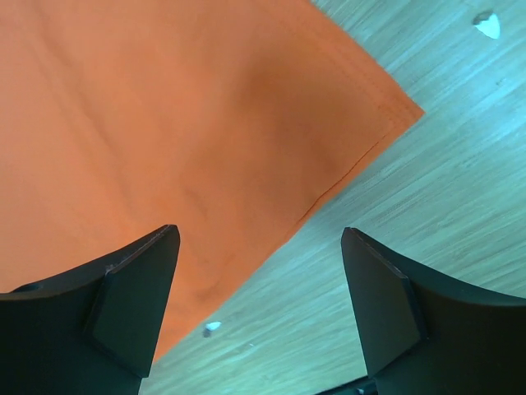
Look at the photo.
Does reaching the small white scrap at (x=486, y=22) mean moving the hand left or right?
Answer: Right.
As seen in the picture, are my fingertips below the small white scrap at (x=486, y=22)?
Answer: Yes.
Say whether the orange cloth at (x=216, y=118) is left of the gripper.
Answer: Yes.
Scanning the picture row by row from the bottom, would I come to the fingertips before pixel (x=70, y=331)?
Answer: No.
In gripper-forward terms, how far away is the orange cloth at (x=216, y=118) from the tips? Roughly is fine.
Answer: 9 cm.
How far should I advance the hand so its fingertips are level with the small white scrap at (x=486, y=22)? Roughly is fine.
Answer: 8 cm.
